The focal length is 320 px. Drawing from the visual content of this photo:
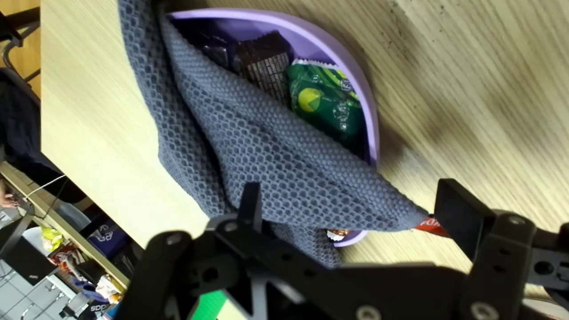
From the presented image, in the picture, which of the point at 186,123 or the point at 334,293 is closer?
the point at 334,293

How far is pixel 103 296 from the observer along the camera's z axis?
58.19 inches

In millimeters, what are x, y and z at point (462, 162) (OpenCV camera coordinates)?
(100, 4, 185)

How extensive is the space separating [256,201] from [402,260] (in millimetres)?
186

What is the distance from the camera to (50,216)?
1.37 metres

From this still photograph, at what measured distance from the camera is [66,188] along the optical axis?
60.71 inches

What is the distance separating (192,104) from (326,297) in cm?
15.1

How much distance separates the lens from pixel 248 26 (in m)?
0.20

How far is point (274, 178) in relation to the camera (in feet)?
0.62

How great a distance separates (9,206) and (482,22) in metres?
1.82

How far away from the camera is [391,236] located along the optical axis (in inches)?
10.16

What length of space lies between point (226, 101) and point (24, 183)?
1600mm

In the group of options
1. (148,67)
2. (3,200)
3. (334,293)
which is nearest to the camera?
(334,293)

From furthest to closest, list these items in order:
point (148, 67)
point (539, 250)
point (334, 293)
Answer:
point (148, 67) > point (539, 250) > point (334, 293)

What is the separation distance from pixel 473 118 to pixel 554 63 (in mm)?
40

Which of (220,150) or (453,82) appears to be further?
(220,150)

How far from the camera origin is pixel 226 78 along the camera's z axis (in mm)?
173

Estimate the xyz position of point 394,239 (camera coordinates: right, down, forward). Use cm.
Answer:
(8.5, 6.6, 25.9)

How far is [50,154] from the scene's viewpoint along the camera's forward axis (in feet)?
2.20

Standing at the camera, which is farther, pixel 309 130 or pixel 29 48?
pixel 29 48

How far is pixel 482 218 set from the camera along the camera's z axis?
0.12m

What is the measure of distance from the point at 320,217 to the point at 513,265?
0.367 feet

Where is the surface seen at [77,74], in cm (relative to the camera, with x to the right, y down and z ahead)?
(-24.2, -9.5, 37.4)
